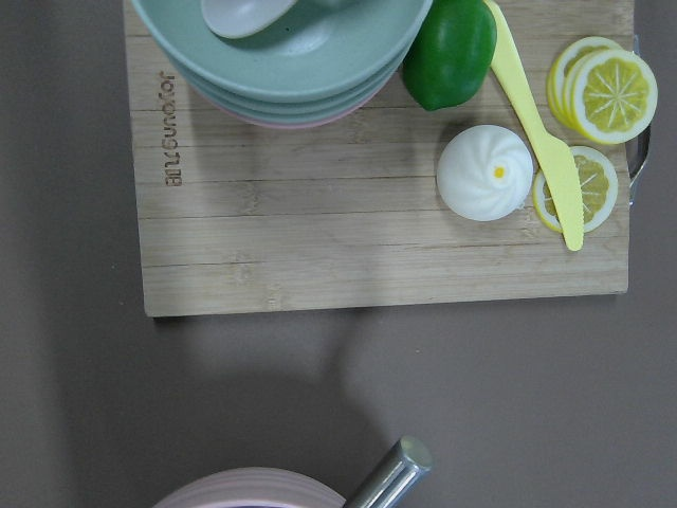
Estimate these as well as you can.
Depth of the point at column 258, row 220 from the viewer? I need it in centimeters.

31.6 cm from the camera.

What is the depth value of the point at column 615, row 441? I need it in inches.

Estimated at 14.5 in.

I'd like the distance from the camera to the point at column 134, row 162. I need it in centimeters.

30.6 cm or so.

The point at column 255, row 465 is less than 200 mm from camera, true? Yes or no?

No

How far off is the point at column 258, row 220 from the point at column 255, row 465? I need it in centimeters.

That's roughly 17.7 cm.

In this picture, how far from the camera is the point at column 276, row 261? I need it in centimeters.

Its depth is about 32.0 cm.

